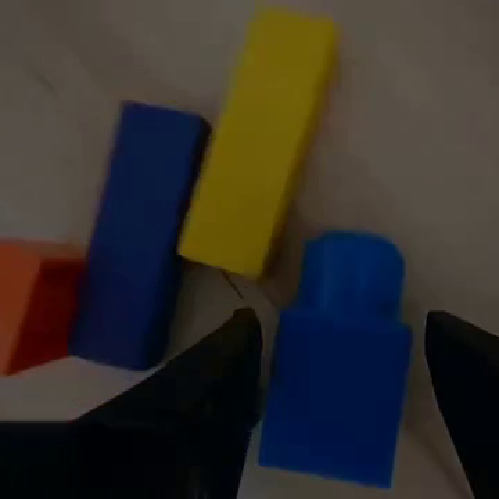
Q1. Which of these two is farther away from the gripper's fingertips: the orange brick seen at 10,316 or the small blue plastic brick seen at 133,261?
A1. The orange brick

Q2. Taking the long yellow bar seen at 244,189 as the reference point, is the orange brick seen at 10,316 to the right or to the left in the picture?
A2. Left

Q3. Direction in the image for moving the long yellow bar seen at 244,189 to the orange brick seen at 10,316? Answer up or down.
A3. Down

Q4. With a forward move of 1 cm, do the fingertips end up beyond where they'd be level with the long yellow bar seen at 244,189?
A4. No

